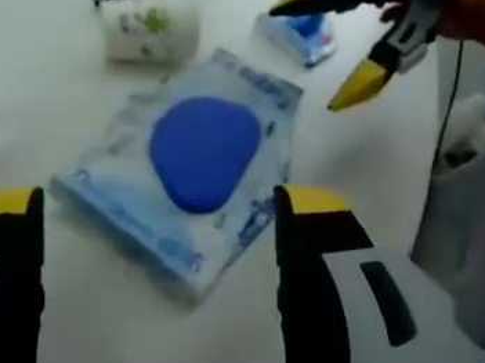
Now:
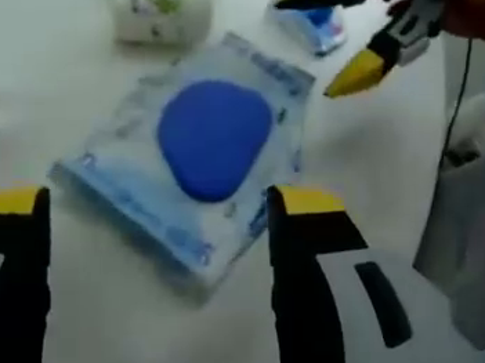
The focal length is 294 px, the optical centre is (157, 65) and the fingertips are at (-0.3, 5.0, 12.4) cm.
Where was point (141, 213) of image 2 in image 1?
[134, 225]
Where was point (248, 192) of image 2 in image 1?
[237, 203]
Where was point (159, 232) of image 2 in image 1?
[151, 243]
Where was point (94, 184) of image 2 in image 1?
[89, 198]
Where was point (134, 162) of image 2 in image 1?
[127, 177]
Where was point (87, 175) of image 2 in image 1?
[83, 190]
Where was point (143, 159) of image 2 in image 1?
[135, 174]
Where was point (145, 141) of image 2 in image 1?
[137, 156]
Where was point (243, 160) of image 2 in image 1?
[232, 174]
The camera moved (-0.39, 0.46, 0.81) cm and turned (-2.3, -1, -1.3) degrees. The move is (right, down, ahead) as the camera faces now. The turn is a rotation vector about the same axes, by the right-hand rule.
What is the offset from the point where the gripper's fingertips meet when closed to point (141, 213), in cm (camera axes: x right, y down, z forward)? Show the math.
In image 1: (134, 225)
Lens distortion: too large to triangulate
Estimated depth ≈ 13.8 cm
Right of the camera ≈ -0.8 cm
Down from the camera ≈ 7.7 cm
Offset = (right, down, depth) - fingertips = (-0.8, 7.7, 13.8) - (-0.3, 5.0, 12.4) = (-0.5, 2.7, 1.4) cm
Between the fingers? no
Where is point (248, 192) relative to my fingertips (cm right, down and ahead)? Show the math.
In image 1: (237, 203)
Lens distortion: too large to triangulate
Estimated depth ≈ 16.7 cm
Right of the camera ≈ 5.7 cm
Down from the camera ≈ 8.0 cm
Offset = (right, down, depth) - fingertips = (5.7, 8.0, 16.7) - (-0.3, 5.0, 12.4) = (6.0, 3.0, 4.3) cm
Between the fingers? no
